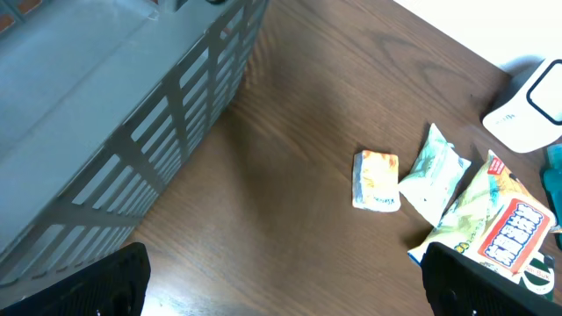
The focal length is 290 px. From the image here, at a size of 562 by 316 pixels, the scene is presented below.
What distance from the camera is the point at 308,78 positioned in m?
0.415

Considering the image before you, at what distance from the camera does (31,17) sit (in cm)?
30.6

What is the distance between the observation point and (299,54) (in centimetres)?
42.4

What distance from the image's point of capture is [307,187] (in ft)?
1.207

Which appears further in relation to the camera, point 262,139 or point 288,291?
point 262,139

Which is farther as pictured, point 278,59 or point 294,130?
point 278,59

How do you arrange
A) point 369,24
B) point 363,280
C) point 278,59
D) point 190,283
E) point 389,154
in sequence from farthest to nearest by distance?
point 369,24 → point 278,59 → point 389,154 → point 363,280 → point 190,283

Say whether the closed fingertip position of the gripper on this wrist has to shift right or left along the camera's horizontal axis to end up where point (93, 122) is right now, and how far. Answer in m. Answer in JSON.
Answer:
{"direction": "left", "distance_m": 0.052}

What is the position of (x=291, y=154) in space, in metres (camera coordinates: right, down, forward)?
(0.011, -0.006, 0.376)

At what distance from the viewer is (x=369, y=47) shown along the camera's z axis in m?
0.457

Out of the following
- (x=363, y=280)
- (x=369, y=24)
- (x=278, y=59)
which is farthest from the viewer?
(x=369, y=24)

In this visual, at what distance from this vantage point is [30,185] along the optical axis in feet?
0.241

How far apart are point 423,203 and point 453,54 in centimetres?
29.5

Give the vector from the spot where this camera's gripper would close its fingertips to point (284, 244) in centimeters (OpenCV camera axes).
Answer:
(0.2, 6.9, 24.7)

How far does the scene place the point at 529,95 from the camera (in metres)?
0.412

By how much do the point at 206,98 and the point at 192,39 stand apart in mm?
132

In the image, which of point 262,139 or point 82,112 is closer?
point 82,112

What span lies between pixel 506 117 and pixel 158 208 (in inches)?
19.95

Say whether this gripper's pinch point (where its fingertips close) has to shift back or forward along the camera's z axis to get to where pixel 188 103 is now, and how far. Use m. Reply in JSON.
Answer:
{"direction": "forward", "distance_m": 0.081}

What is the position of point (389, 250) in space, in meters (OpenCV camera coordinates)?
(0.138, 0.119, 0.368)

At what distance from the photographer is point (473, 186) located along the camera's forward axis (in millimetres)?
402

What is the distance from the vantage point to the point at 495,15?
0.446 meters

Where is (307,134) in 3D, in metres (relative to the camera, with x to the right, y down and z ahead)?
(0.034, -0.033, 0.389)

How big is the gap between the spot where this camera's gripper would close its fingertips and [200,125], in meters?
0.198

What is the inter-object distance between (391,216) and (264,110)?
8.75 inches

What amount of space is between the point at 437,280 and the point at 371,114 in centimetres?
36.1

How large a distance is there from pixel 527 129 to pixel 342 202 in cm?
30.9
